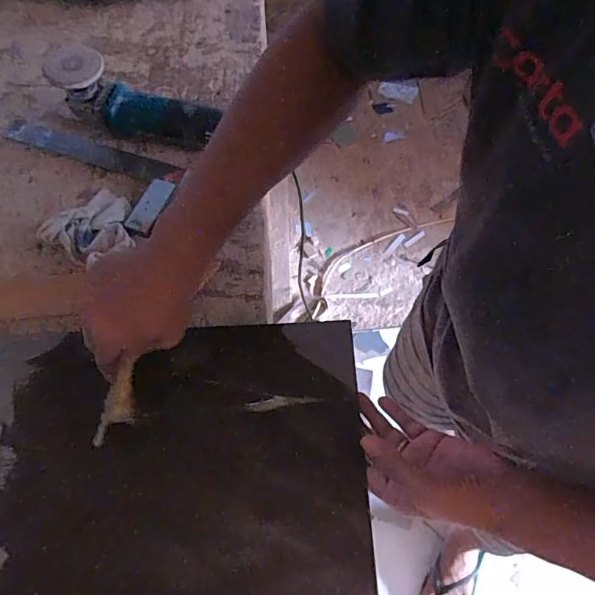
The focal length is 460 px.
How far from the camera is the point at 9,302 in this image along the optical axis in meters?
0.58

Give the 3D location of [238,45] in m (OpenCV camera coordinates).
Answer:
(-0.103, -0.442, 0.771)

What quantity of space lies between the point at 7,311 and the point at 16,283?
0.04m

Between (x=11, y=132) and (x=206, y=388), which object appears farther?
(x=11, y=132)

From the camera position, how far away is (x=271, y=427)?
1.582ft

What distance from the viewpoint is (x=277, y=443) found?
0.48m

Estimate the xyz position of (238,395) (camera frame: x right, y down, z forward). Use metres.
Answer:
(-0.062, 0.101, 0.493)

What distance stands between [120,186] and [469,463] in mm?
563

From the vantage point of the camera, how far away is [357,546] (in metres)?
0.43

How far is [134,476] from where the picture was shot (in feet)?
1.52

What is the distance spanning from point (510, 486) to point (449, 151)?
1.54 metres

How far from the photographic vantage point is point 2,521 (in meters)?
0.45

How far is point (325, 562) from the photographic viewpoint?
0.43m

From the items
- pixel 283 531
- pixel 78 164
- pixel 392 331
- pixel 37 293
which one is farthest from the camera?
pixel 392 331

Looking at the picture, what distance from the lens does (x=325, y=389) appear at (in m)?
0.50

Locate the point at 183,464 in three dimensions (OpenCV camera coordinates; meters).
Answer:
(-0.112, 0.163, 0.468)

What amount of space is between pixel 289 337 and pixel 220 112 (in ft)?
1.20

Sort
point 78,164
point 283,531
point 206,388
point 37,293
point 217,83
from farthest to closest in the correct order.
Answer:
point 217,83 > point 78,164 > point 37,293 > point 206,388 > point 283,531

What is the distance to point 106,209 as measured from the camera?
0.62 metres

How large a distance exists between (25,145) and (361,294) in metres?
1.00

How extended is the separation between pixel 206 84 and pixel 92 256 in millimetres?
354

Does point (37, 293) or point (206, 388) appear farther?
point (37, 293)

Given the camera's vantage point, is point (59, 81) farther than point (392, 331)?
No
